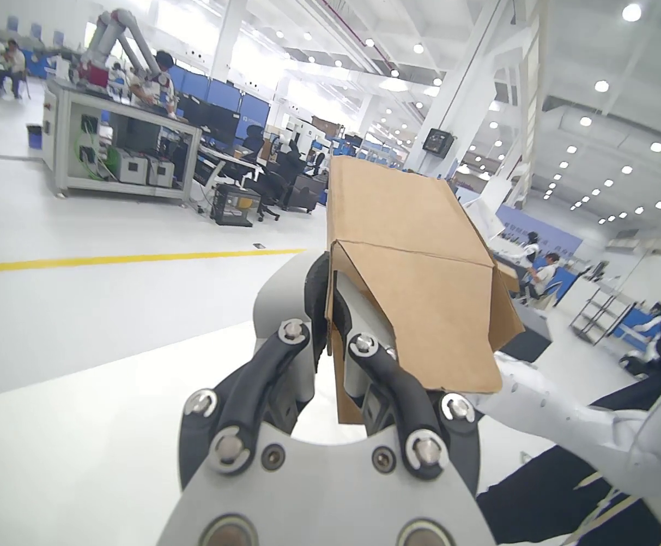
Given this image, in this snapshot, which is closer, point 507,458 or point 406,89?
point 507,458

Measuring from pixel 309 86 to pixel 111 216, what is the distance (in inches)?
261.54

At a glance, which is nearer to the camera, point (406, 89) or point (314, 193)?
point (314, 193)

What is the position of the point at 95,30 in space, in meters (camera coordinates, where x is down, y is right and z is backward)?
(-2.248, -2.177, -2.096)

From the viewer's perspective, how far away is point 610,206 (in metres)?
6.052

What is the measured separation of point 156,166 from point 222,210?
2.498ft

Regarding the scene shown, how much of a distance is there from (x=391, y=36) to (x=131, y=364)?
7.340 metres

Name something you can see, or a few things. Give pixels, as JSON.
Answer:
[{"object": "carton", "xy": [423, 289]}]

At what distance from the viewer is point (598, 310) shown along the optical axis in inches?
204.04

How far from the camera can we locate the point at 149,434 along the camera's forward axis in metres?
0.414

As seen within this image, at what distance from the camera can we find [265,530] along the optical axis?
0.051m

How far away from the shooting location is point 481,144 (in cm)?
684.5

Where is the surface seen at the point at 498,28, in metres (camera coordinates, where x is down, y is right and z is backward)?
(-3.955, 2.729, -3.904)

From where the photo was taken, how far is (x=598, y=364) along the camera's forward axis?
12.808ft

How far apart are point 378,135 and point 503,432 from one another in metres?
7.254

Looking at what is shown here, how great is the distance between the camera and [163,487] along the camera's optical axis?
36.1cm

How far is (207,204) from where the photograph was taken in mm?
3166

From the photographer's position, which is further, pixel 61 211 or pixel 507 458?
pixel 61 211
